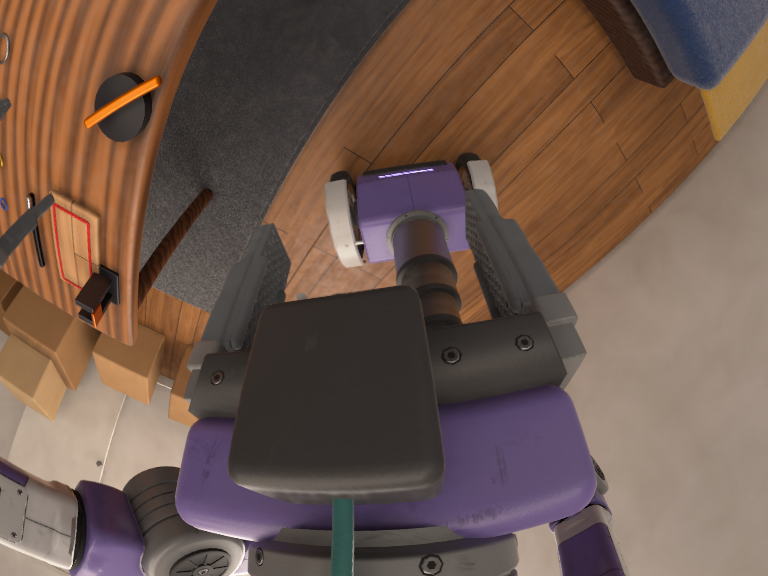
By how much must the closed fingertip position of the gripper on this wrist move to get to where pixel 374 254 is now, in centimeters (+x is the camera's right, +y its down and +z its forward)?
(-2.4, -7.7, 85.0)

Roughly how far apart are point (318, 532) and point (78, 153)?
0.604 metres

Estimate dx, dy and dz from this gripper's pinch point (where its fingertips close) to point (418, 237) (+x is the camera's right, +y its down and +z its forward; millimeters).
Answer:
(99, -105, 675)

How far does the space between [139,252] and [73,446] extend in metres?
2.457

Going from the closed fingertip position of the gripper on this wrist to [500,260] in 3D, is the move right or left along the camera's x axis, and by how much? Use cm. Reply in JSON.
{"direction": "right", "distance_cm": 4.7}

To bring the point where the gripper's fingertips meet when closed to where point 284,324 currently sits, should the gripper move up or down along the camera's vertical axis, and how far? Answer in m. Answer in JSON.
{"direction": "down", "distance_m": 0.037}

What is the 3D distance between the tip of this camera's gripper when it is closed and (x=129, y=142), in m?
0.434

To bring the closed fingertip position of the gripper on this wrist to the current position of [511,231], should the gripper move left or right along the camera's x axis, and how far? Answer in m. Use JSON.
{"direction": "right", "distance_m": 0.055}

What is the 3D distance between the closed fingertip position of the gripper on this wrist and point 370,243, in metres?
0.827

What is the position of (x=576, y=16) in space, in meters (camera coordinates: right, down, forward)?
(0.715, -1.009, 0.691)

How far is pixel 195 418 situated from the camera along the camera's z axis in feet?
6.231

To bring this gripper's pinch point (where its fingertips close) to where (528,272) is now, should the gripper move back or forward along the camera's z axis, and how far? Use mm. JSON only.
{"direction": "back", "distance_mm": 60}

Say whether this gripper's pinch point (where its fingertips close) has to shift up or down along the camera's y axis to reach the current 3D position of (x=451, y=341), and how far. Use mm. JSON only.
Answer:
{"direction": "down", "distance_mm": 43}

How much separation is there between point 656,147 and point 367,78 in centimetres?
141.9

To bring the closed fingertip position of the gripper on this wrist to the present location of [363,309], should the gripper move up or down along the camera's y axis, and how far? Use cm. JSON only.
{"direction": "down", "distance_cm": 3.4}

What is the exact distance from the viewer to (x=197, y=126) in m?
0.944

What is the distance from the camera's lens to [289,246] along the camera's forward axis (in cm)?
141.3

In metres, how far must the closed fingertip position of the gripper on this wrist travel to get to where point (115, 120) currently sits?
0.414

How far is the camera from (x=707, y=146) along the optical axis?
37.71 inches

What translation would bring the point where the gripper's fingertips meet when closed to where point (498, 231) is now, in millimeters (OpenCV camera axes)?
(50, 9, -42)
